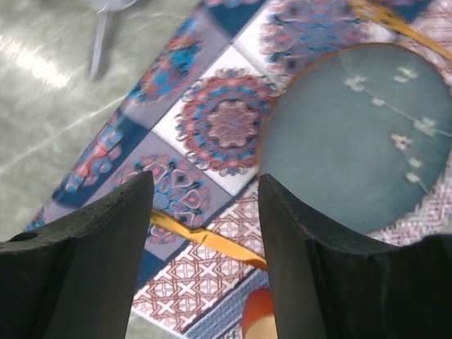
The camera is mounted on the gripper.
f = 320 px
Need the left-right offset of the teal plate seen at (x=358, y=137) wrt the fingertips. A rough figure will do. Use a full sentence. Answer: The lateral shift required before the jaws line up with the teal plate seen at (x=358, y=137) is 6 inches to the right.
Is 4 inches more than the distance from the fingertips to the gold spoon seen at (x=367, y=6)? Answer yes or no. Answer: No
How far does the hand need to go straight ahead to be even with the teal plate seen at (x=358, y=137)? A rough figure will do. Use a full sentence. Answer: Looking down the gripper's axis, the fingertips are behind the teal plate seen at (x=358, y=137) by 6 inches.
